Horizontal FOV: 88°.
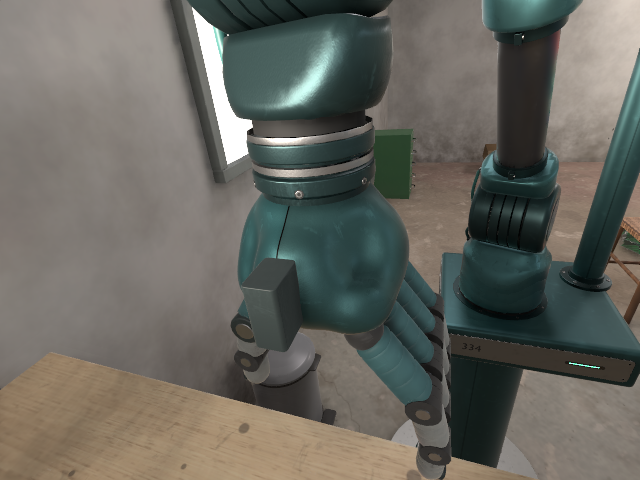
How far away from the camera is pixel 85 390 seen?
1.498ft

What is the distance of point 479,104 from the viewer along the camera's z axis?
3833 millimetres

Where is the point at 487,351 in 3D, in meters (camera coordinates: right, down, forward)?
(0.313, 0.208, 0.624)

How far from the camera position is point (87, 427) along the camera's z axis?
16.01 inches

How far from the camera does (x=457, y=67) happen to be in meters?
3.733

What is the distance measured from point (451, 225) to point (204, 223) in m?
2.215

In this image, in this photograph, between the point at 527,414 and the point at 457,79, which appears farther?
the point at 457,79

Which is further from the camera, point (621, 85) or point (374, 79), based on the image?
point (621, 85)

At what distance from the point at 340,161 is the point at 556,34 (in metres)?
0.414

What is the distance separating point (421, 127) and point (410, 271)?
4349 mm

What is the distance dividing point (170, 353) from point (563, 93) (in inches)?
173.06

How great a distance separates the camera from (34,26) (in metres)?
0.567

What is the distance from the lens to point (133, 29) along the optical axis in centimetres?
74.5

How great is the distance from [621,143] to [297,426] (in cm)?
68.5

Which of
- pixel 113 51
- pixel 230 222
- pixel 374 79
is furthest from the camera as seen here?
pixel 230 222

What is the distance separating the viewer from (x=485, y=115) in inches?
152.19

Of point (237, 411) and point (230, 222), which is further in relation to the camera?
point (230, 222)

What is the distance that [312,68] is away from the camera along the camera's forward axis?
0.115 metres

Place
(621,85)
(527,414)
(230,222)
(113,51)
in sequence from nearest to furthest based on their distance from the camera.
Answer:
(113,51) → (230,222) → (527,414) → (621,85)

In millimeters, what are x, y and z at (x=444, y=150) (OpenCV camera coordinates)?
(1559, -1121, 4185)

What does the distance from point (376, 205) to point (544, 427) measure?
152.1 centimetres

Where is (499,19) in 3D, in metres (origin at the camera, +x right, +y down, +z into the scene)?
(0.201, -0.247, 0.374)

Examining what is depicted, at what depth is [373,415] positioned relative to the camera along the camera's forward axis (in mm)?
1339
